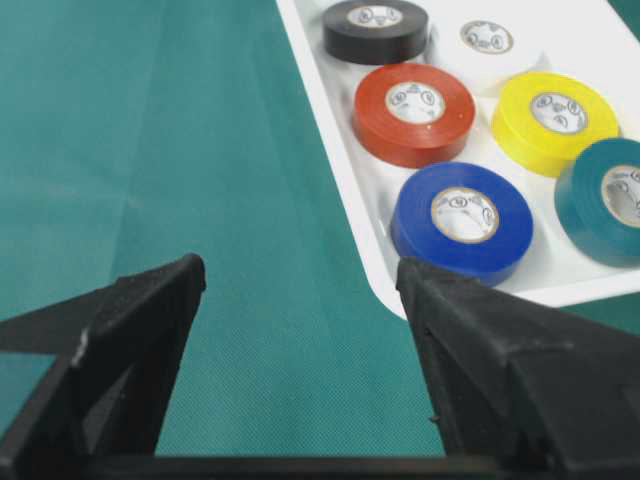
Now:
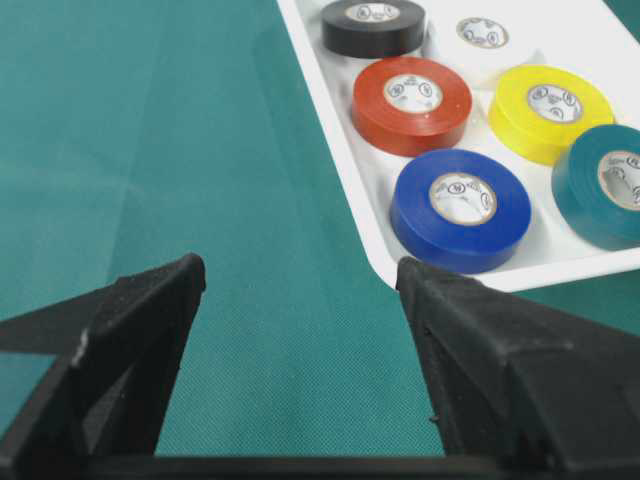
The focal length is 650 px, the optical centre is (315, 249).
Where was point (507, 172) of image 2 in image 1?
[509, 186]
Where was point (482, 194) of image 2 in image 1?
[484, 209]
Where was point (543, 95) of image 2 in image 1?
[547, 103]
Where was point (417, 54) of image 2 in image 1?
[420, 60]
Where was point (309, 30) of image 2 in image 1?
[309, 33]
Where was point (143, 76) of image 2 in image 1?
[141, 82]
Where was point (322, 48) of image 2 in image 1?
[323, 53]
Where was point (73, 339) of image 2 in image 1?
on the gripper
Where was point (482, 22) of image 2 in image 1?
[486, 25]
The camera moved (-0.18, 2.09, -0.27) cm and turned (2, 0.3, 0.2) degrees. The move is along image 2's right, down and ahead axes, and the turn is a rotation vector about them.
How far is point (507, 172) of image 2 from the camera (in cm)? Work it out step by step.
Match in image 1: (509, 186)
Lens distortion: small
Corrected for the turn = (509, 186) rotated by (-2, -0.3, -0.2) degrees = (505, 208)
Parallax in y = 208 − 172 = 36 px
Pixels from centre = 208 − 249 = -41 px
Depth = (focal length × move down − pixels from centre × move ahead) ÷ parallax = (650 × 2.09 − (-41) × (-0.27)) ÷ 36 = (1358.5 − 11.07) ÷ 36 = 1347.43 ÷ 36 = 37.4 cm
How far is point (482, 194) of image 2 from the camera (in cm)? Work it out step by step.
Match in image 1: (484, 209)
Lens distortion: small
Corrected for the turn = (484, 209) rotated by (-2, -0.3, -0.2) degrees = (480, 231)
Parallax in y = 231 − 194 = 37 px
Pixels from centre = 231 − 249 = -18 px
Depth = (focal length × move down − pixels from centre × move ahead) ÷ parallax = (650 × 2.09 − (-18) × (-0.27)) ÷ 37 = (1358.5 − 4.86) ÷ 37 = 1353.64 ÷ 37 = 36.6 cm
